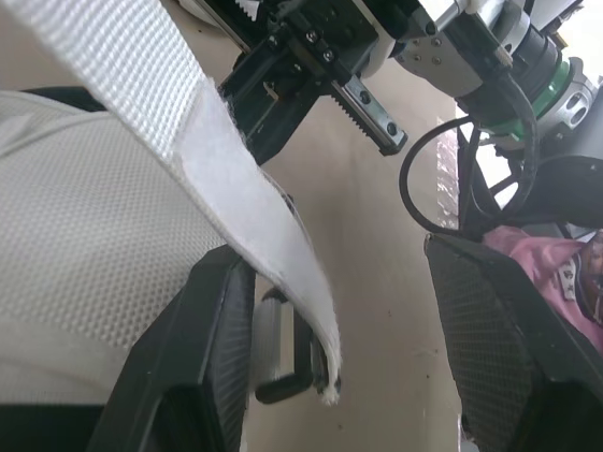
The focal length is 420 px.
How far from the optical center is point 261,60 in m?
0.165

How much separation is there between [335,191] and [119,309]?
0.201 m

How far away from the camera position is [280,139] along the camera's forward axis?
0.566ft

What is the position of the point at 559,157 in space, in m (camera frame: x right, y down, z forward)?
(0.160, -0.043, 0.258)

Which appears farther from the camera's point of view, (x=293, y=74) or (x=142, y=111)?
(x=293, y=74)

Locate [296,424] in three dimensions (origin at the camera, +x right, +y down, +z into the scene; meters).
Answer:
(-0.002, 0.079, 0.166)

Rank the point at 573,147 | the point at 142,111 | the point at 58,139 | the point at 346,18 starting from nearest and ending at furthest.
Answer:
the point at 142,111
the point at 58,139
the point at 346,18
the point at 573,147

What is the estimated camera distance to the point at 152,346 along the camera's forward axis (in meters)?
0.064

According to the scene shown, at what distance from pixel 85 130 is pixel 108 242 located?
0.136 feet

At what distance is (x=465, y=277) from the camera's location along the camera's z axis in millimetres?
80

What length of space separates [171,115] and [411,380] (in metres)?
0.197

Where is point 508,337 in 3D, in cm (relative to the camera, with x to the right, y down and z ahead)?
(3.1, 1.7, 6.2)

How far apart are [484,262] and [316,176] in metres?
0.196

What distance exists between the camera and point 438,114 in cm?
44.8

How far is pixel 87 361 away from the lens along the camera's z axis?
3.14 inches

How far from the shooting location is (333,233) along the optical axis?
0.815 feet

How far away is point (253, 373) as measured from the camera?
3.41 inches

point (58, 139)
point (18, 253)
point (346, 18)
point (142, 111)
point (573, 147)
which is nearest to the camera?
point (142, 111)

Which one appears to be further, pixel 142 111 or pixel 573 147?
pixel 573 147

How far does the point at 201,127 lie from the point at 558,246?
92.0 cm

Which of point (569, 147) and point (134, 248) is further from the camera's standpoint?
point (569, 147)

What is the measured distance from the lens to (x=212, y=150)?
0.236ft

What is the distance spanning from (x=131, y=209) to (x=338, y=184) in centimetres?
18.8
